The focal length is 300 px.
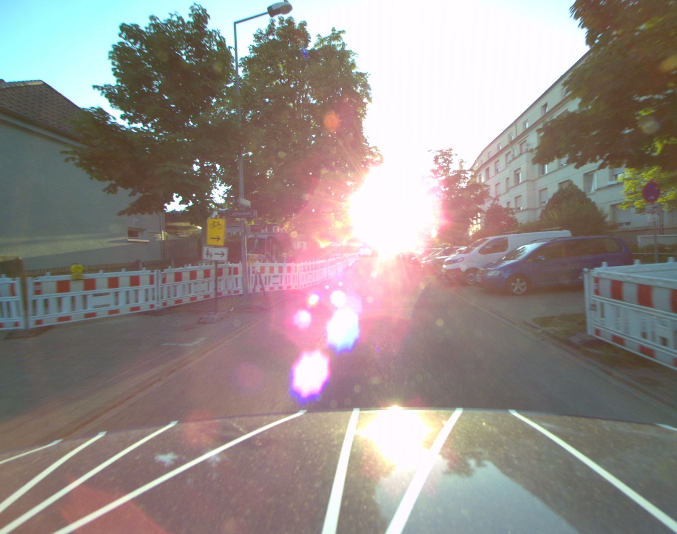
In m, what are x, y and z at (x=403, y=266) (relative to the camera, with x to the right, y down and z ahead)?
(5.55, -0.02, 25.12)

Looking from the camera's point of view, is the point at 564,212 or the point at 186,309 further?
the point at 564,212

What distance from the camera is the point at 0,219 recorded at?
33.5 ft

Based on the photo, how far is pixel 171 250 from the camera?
17552 mm

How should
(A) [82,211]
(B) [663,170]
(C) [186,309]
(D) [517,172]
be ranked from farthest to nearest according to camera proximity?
(D) [517,172], (A) [82,211], (C) [186,309], (B) [663,170]

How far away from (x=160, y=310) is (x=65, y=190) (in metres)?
8.37

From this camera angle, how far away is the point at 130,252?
15.4m

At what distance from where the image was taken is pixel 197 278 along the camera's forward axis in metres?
8.57

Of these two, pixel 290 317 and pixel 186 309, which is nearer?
pixel 290 317

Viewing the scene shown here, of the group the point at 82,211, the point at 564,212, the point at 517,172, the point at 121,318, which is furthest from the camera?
the point at 517,172

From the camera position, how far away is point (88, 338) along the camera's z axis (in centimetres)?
640

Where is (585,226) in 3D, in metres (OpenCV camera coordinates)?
(14.41, -2.36, 16.72)

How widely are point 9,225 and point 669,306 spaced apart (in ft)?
52.3

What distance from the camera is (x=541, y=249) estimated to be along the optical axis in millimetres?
8456

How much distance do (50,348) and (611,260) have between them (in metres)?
13.2

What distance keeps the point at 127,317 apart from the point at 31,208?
294 inches

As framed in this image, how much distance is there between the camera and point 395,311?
786cm

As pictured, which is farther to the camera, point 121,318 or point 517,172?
point 517,172

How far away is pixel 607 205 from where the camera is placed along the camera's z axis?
1959 centimetres

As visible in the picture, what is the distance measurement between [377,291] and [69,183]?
12588 mm

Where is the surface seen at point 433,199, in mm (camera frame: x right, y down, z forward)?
(5699, -4047, 17624)

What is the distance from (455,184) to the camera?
19.2 m

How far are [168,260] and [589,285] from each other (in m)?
18.8
